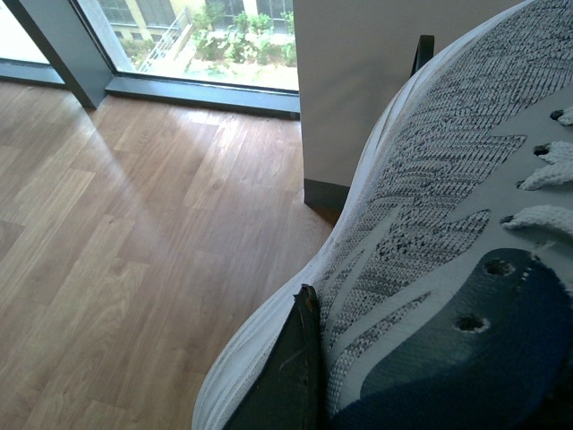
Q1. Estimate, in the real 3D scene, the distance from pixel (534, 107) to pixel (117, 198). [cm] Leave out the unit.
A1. 113.8

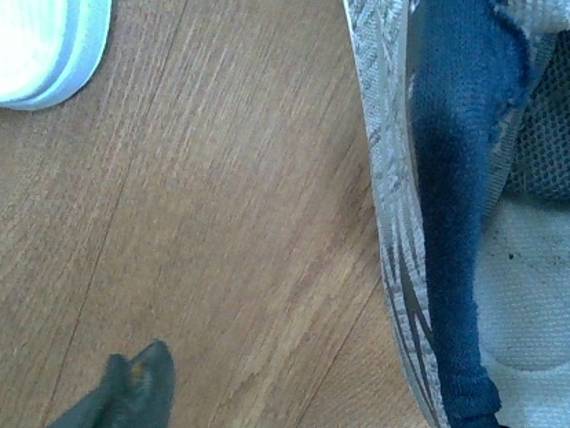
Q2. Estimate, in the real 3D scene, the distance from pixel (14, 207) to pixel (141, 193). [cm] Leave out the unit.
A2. 6.0

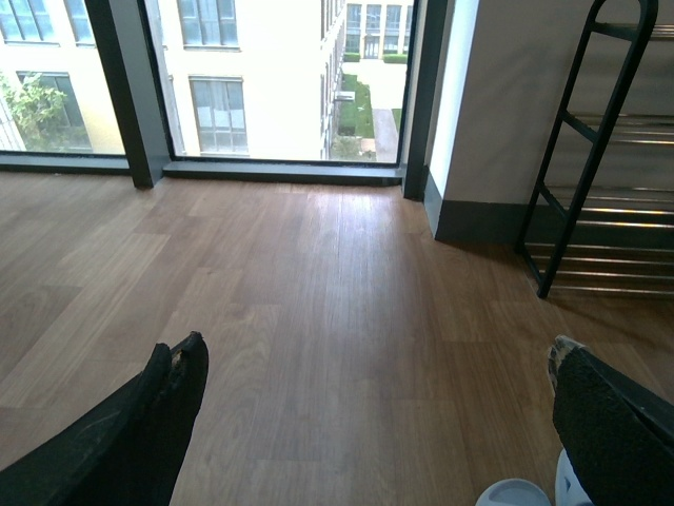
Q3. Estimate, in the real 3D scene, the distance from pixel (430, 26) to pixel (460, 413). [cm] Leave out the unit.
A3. 92.5

